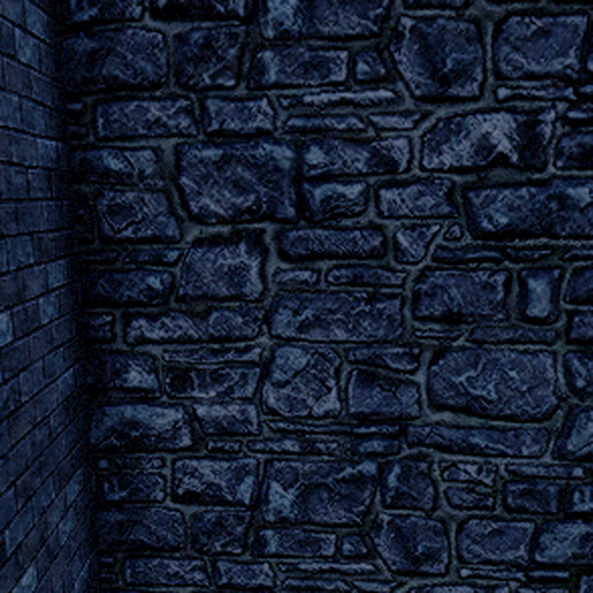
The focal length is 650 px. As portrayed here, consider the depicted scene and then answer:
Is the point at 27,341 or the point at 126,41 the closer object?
the point at 27,341

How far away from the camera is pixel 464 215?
4559 millimetres

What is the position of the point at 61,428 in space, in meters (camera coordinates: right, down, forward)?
(-1.57, 0.88, 4.10)

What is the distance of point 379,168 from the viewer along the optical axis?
4.50 meters

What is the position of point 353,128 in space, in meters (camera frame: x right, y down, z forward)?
(0.34, -1.09, 4.46)

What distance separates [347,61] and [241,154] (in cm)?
89

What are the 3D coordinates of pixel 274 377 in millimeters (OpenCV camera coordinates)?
(-184, 603, 4698)

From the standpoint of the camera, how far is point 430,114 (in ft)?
14.6

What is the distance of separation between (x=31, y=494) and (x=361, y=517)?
248cm

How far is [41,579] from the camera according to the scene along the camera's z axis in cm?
367

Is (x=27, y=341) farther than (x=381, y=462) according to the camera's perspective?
No

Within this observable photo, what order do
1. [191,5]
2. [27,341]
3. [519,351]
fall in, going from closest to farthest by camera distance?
[27,341], [191,5], [519,351]

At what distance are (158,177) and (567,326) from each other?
3000 millimetres

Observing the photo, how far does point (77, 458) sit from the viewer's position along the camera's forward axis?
4.41 m

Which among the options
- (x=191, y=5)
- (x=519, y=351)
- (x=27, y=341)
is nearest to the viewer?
(x=27, y=341)

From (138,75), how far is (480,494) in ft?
12.6

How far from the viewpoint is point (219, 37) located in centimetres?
436

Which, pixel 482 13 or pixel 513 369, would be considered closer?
pixel 482 13

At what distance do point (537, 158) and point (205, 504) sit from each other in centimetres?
337

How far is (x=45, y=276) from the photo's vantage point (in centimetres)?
390

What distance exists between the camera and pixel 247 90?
4.41 m

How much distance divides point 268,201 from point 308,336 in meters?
0.99

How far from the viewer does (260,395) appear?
4.71 meters
